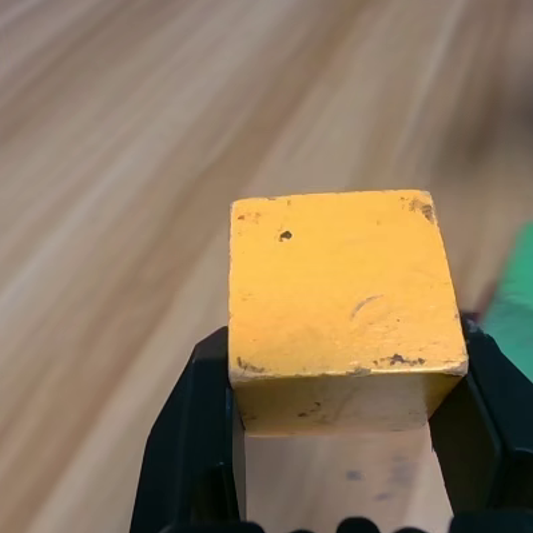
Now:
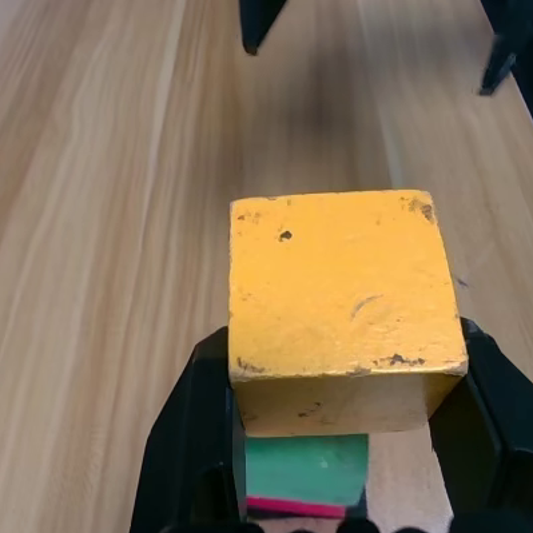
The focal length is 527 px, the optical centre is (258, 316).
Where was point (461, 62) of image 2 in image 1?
out of view
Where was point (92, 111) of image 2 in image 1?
[364, 69]
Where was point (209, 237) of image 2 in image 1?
[449, 192]
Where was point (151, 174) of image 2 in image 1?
[407, 130]
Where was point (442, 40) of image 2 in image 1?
out of view
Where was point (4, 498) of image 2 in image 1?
hidden
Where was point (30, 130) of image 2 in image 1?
[308, 71]
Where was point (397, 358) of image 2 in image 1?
moved
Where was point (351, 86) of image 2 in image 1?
out of view
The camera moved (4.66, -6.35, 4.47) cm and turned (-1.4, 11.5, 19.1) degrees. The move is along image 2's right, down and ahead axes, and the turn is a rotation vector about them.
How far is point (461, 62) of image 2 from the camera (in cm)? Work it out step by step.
Same point in image 1: out of view, so can't triangulate
Estimated depth ≈ 36.2 cm
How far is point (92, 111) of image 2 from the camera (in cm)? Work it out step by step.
Same point in image 1: (364, 69)
Lens distortion: small
Corrected for the turn = (364, 69) rotated by (1.4, -11.5, -19.1) degrees = (170, 51)
Shift in x = 170 - 92 = 78 px
Pixels from centre = 170 - 258 = -88 px
Depth = (focal length * move right - pixels from centre * move ahead) / shift = (527 * 4.66 - (-88) * 4.47) / 78 = (2455.82 - (-393.36)) / 78 = 2849.18 / 78 = 36.5 cm
